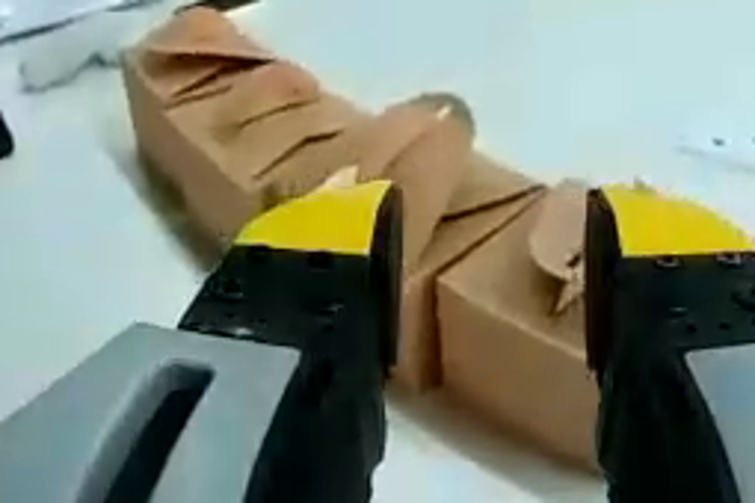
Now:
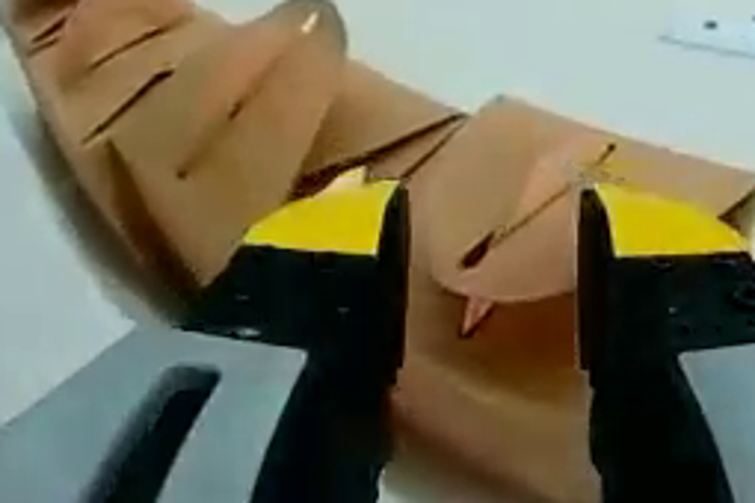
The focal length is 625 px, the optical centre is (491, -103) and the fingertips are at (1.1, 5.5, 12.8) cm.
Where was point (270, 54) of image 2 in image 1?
[412, 133]
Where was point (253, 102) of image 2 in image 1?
[398, 167]
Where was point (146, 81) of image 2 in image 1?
[295, 143]
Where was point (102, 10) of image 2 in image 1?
[260, 82]
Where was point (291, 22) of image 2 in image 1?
[426, 110]
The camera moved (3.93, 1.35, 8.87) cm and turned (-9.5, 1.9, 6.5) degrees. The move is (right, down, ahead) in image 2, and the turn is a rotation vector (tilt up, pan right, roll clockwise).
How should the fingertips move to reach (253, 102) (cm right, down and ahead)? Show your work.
Match in image 1: (398, 167)
Lens distortion: too large to triangulate
Depth by eye ≈ 17.4 cm
Right of the camera ≈ -7.3 cm
Down from the camera ≈ 6.3 cm
From the fingertips = (right, down, depth) − fingertips = (-7.3, 6.3, 17.4) − (1.1, 5.5, 12.8) = (-8.4, 0.8, 4.6) cm
Between the fingers? no
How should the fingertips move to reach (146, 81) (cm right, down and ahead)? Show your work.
Match in image 1: (295, 143)
Lens distortion: too large to triangulate
Depth by eye ≈ 21.0 cm
Right of the camera ≈ -13.5 cm
Down from the camera ≈ 7.2 cm
From the fingertips = (right, down, depth) − fingertips = (-13.5, 7.2, 21.0) − (1.1, 5.5, 12.8) = (-14.6, 1.7, 8.2) cm
Between the fingers? no
